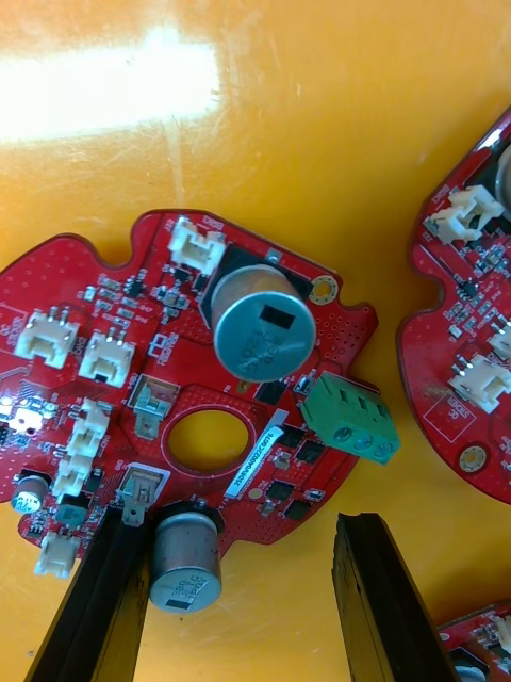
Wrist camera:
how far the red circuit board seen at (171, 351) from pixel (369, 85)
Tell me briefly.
It's about 6.1 centimetres.
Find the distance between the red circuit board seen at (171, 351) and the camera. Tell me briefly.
About 8.3 centimetres.
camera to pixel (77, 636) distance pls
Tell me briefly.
It's about 7.0 centimetres away.
